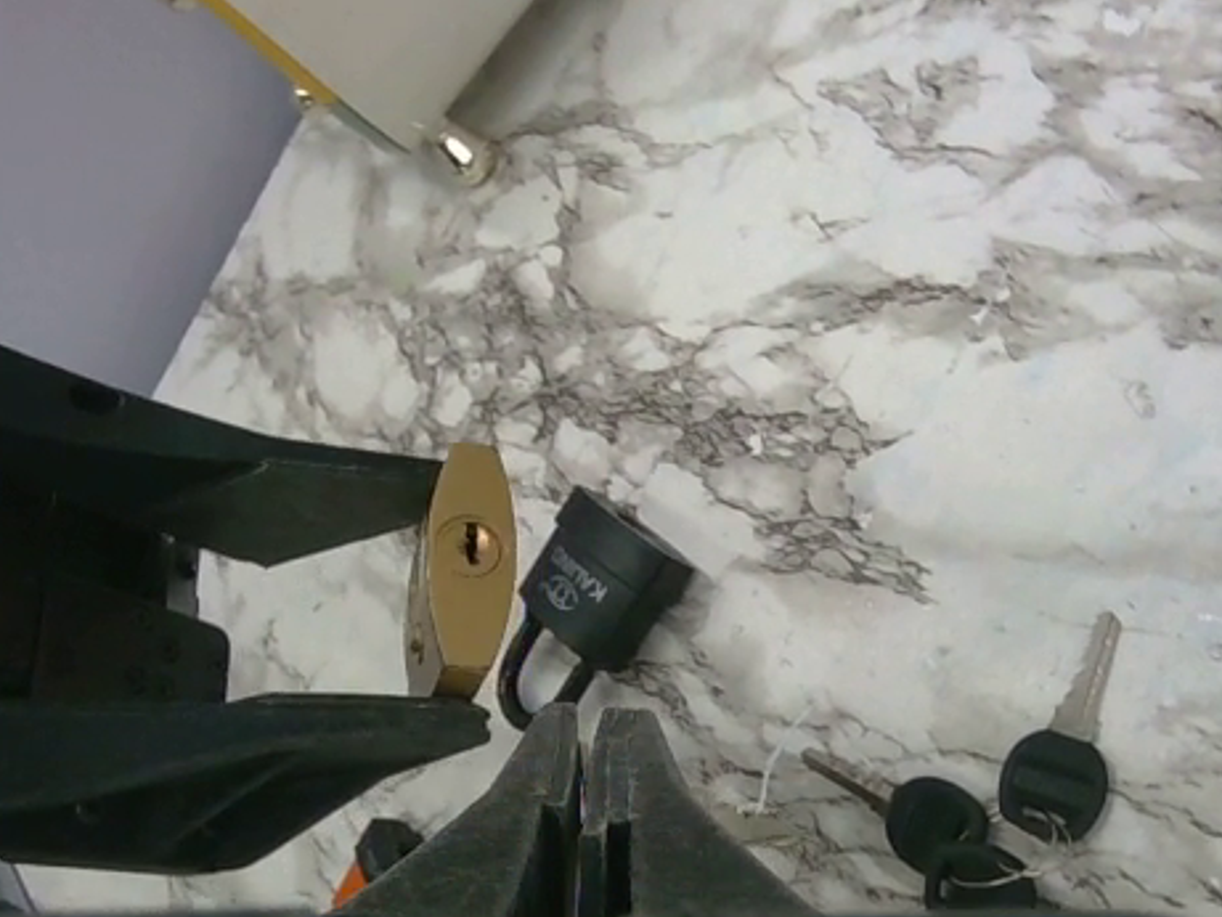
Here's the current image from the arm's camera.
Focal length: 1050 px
If the image were displayed upside down on a monitor, which of the brass lock or the silver key seen at 1077,711 would a viewer see further up the screen? The silver key.
The silver key seen at 1077,711 would end up on which side, left or right, if the picture were turned through 360°? Right.
Which would survive longer if the image were gradually cropped from the left: the brass lock or the silver key seen at 1077,711? The silver key.
In top-left-origin pixel coordinates, would checking whether the y of the silver key seen at 1077,711 exceeds the y of the brass lock return true? Yes.
